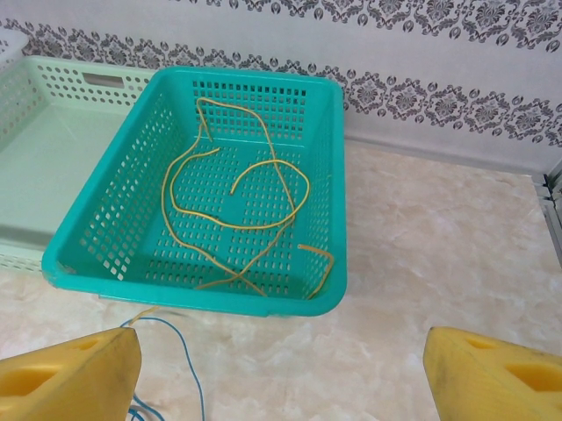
Input: Straight-line distance, pixel (503, 348) to pixel (135, 346)?
A: 9.0 cm B: 6.0 cm
Output: A
Input: Please compute the straight-line distance between pixel (32, 241) and pixel (285, 376).
A: 18.0 cm B: 34.6 cm
Output: B
Input: Estimate the real-world distance between pixel (45, 362) and pixel (413, 50).
A: 37.2 cm B: 73.9 cm C: 52.4 cm D: 104.3 cm
Output: C
Input: Quick one: depth of pixel (285, 376)?
A: 34.0 cm B: 68.6 cm C: 279.4 cm D: 138.5 cm
Output: A
Input: is pixel (143, 114) closer than 56 cm to the camera
A: Yes B: No
Output: A
Input: When you look at this photo, can you tell me which of the two, pixel (413, 50) or pixel (503, 348), is positioned farther away from the camera that took it?
A: pixel (503, 348) B: pixel (413, 50)
Output: B
